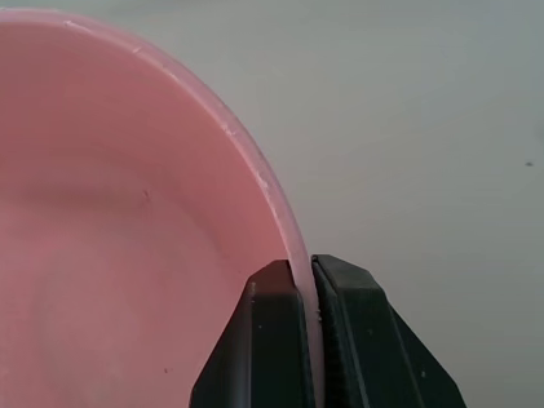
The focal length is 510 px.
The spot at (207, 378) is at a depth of 7 cm.
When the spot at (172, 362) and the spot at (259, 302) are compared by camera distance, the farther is the spot at (172, 362).
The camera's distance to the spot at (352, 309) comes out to 7 cm.
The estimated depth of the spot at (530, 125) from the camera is 14 cm.
